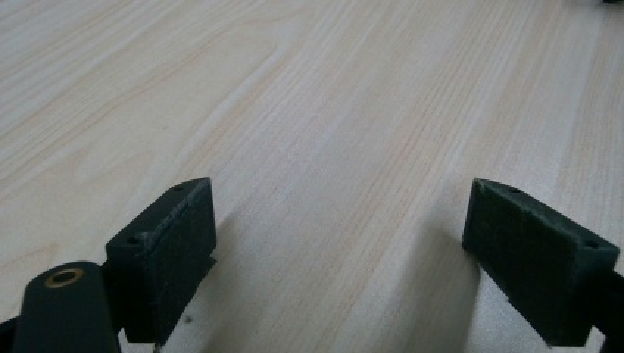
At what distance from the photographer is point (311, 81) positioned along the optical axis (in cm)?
13.4

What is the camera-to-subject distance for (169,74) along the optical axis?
0.136 meters

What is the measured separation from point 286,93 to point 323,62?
2.4 cm

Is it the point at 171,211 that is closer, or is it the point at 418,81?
the point at 171,211

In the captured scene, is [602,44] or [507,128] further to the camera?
[602,44]

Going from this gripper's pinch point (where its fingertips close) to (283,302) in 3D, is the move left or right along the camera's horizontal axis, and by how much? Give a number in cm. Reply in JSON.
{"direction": "left", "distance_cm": 1.9}

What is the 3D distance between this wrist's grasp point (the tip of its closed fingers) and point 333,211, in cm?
0.8

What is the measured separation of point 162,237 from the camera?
6.4 cm

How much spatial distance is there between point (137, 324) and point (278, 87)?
9.9 cm

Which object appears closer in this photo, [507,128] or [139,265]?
[139,265]

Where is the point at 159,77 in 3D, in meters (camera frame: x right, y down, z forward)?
(-0.064, -0.042, 0.135)

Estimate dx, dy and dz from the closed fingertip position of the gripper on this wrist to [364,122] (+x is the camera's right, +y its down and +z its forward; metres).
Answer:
(0.010, -0.027, 0.012)

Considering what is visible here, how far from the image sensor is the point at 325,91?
0.431 feet

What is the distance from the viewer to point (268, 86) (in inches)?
5.23

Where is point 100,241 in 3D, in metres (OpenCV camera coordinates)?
(-0.067, 0.021, 0.101)

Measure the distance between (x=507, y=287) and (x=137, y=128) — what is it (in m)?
0.131

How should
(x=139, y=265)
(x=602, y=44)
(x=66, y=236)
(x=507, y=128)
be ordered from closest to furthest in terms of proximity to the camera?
(x=139, y=265)
(x=66, y=236)
(x=507, y=128)
(x=602, y=44)

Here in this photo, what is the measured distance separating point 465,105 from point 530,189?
0.040 m

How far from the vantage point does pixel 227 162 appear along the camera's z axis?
0.115 meters

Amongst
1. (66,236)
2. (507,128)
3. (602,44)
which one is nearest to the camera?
(66,236)

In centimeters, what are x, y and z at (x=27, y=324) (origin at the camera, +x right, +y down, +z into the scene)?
(-4.3, 2.3, 4.9)

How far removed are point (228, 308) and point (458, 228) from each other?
7.6cm

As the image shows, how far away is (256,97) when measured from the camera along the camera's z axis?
130 mm

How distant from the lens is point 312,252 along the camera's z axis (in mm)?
100

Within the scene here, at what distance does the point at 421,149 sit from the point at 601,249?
66mm

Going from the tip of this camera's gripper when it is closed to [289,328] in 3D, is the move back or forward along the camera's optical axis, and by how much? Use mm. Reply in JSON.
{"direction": "back", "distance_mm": 23}

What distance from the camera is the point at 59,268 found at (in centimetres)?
6.0
